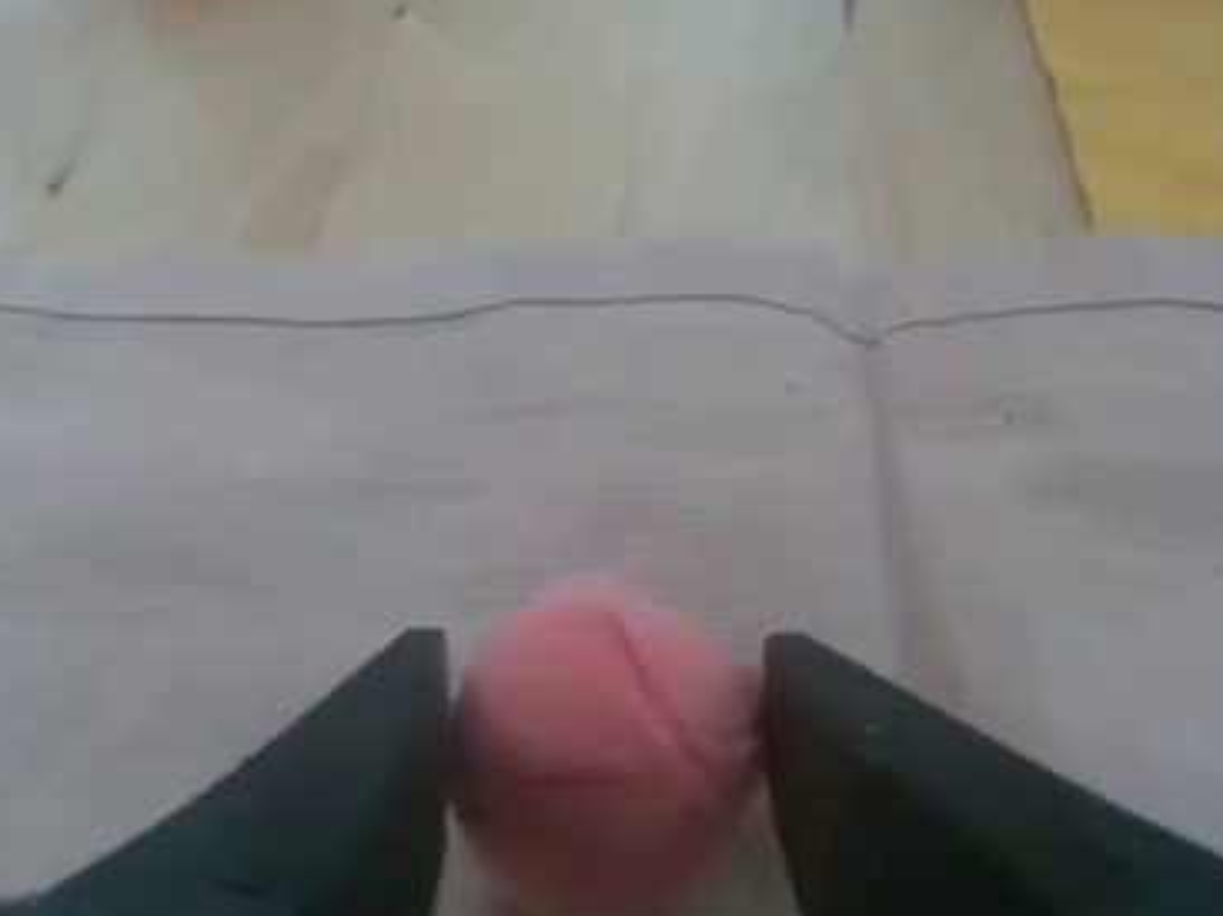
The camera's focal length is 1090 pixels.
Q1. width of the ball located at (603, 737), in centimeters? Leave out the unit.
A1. 2.8

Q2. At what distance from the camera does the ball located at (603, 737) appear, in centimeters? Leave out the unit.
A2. 9.3

